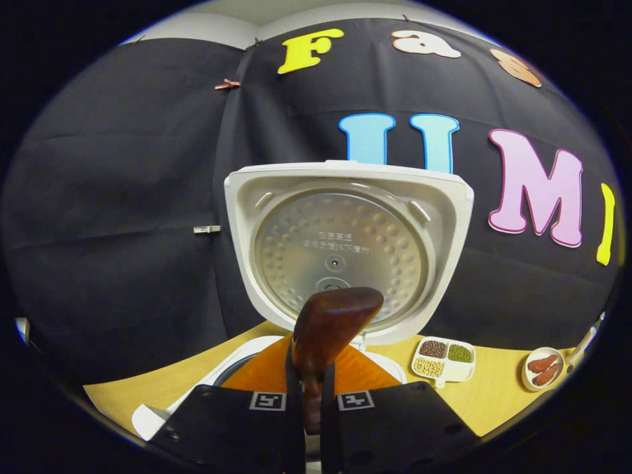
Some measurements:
how far away is the wooden spoon seen at (x=327, y=329) from the camera in this shot
a. 8.1 centimetres
b. 3.5 centimetres
c. 2.3 centimetres
d. 5.3 centimetres
=> a. 8.1 centimetres
What's the z-distance of the lid seen at (x=347, y=243) from the camera?
a. 5.6 centimetres
b. 19.3 centimetres
c. 12.8 centimetres
d. 8.4 centimetres
=> b. 19.3 centimetres
Depth check: is the surface at (x=384, y=332) in front of the surface at (x=370, y=89) from the camera's point of view?
a. Yes
b. No
=> a. Yes
What is the distance between the camera and the surface at (x=385, y=247)?
a. 67.4 centimetres
b. 18.3 centimetres
c. 9.5 centimetres
d. 35.1 centimetres
=> b. 18.3 centimetres
